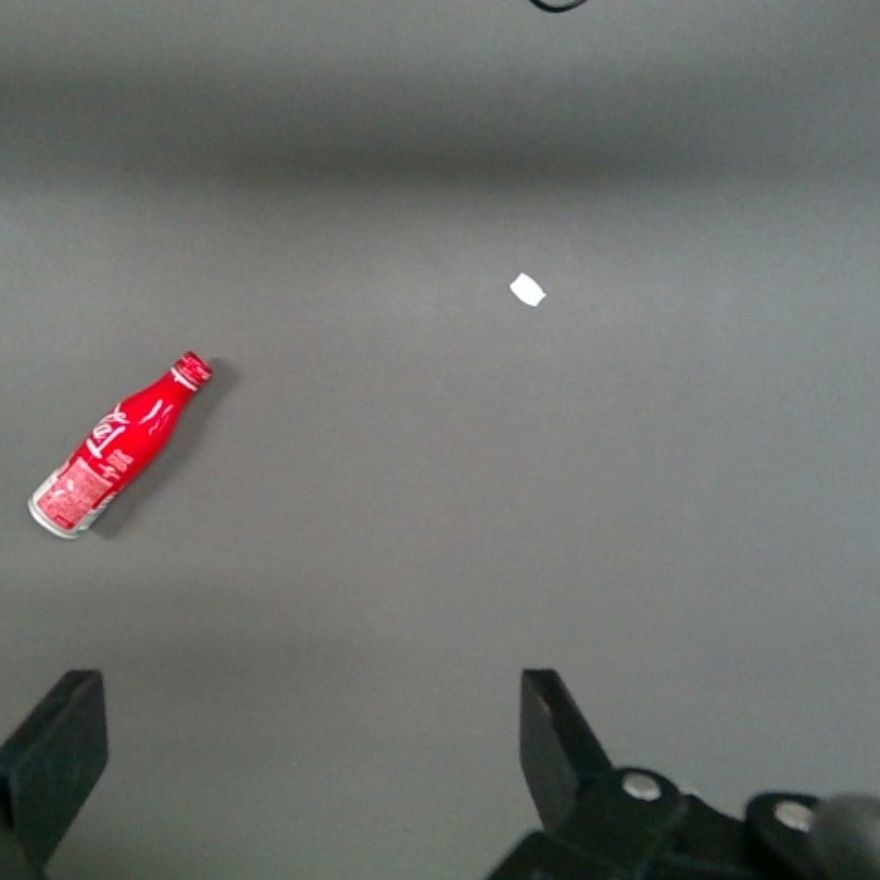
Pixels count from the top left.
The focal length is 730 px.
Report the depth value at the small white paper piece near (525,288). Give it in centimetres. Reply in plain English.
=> The camera is 57.6 centimetres from the small white paper piece near (525,288).
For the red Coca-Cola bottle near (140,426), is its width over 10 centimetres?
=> Nope.
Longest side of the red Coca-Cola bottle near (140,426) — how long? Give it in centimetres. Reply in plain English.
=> close to 17.8 centimetres
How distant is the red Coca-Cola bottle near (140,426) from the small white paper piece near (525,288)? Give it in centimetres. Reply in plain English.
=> Somewhere around 31.7 centimetres.
